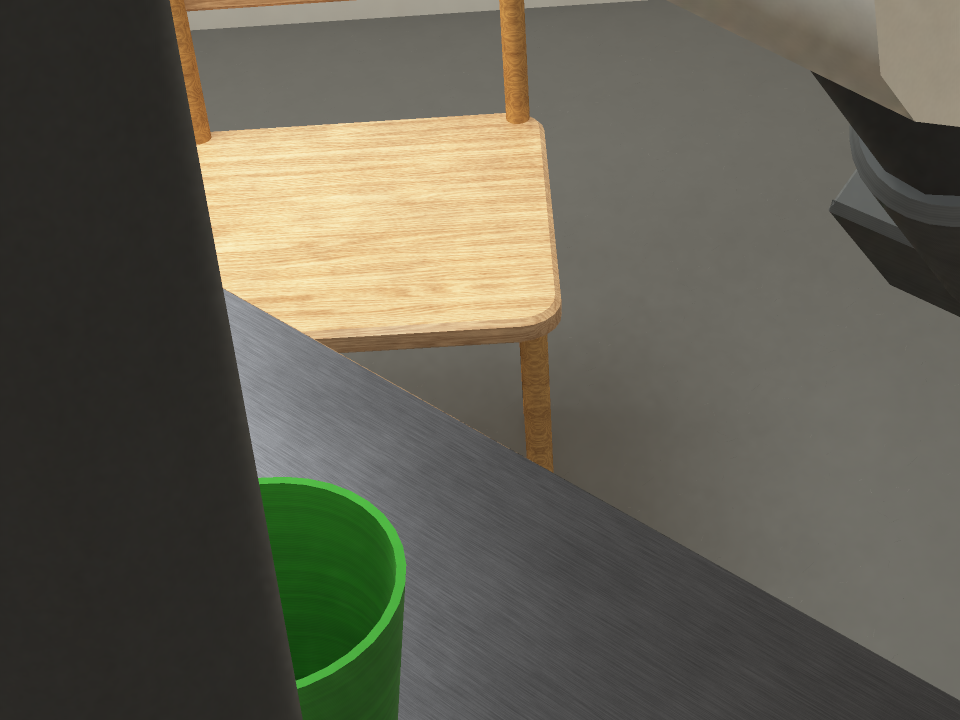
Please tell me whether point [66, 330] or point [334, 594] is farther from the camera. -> Point [334, 594]
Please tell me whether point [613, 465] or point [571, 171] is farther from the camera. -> Point [571, 171]
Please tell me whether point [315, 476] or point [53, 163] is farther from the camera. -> Point [315, 476]
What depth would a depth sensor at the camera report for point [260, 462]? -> 656 mm
